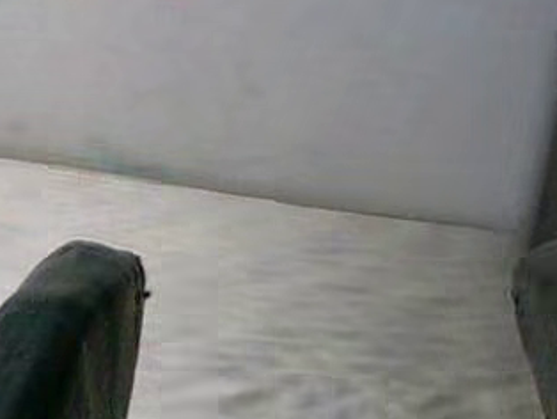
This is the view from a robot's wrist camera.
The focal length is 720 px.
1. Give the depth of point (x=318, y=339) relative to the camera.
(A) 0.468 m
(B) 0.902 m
B
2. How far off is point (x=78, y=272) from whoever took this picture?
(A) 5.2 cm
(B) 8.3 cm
B
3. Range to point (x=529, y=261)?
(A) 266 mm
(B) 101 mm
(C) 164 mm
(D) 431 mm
B
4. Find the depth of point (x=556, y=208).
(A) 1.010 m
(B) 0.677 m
A
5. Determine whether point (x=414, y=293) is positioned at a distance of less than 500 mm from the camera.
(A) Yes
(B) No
B
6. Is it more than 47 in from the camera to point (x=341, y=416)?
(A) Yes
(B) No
B
